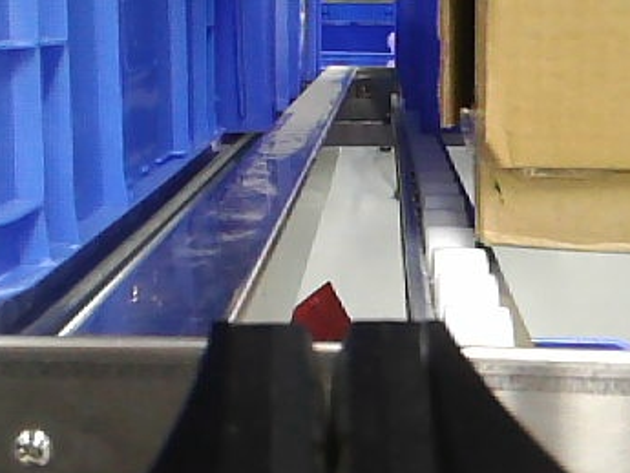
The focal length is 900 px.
Operator: Estimate how far from the lens the spot at 451,313 is. Answer in mm. Leave out the unit.
Robot: 331
Operator: I need the actual distance from the spot at 415,307 to the spot at 521,53, not the on-screen one. Answer in mm. Leave out the unit.
Robot: 110
Operator: What's the spatial distance between the spot at 234,139 and the spot at 232,353 (mm)? Leave out the unit.
Robot: 585
Operator: dist the spot at 451,313 to the spot at 227,331 (mm)? Leave out the unit.
Robot: 226
Operator: Compute the depth of the spot at 415,307 in camera coordinates. Answer in mm. Leave out the unit.
Robot: 369
Operator: What is the range offset of the spot at 521,53 behind the spot at 227,331 (mm)? Leave out the unit.
Robot: 237
Operator: Which is nearer to us in this shot, the spot at 422,95 or the spot at 232,353?
Robot: spot at 232,353
Operator: Tell me the distance from the viewpoint to the spot at 234,139. Answer in mm. Leave out the unit.
Robot: 684
